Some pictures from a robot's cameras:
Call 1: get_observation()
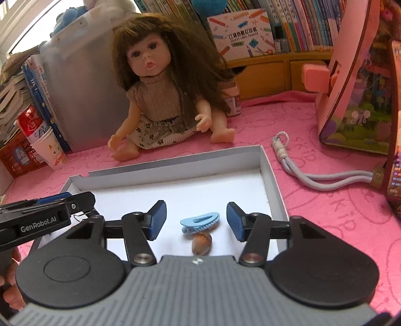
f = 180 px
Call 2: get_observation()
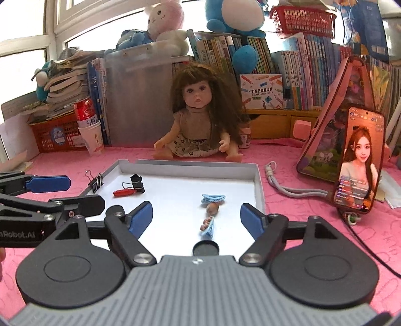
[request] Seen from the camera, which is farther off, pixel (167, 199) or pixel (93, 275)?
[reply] Pixel (167, 199)
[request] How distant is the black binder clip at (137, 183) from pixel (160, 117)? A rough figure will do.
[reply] 0.26 m
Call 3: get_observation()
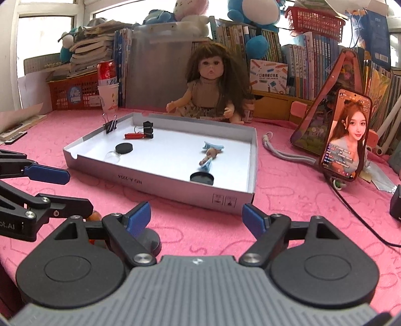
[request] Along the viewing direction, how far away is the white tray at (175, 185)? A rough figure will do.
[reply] 0.21 m
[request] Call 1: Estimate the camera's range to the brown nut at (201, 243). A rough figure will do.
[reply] 0.16 m
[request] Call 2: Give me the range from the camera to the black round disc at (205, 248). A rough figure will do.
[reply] 0.22 m
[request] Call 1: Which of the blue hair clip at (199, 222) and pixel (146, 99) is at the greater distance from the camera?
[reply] Pixel (146, 99)
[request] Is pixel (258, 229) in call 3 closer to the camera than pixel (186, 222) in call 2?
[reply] Yes
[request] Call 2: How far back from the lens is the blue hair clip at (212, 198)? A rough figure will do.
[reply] 0.30 m
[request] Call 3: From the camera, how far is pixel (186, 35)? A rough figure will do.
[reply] 0.51 m
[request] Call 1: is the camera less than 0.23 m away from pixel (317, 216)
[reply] Yes
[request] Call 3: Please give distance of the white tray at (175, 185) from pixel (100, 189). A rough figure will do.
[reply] 0.11 m
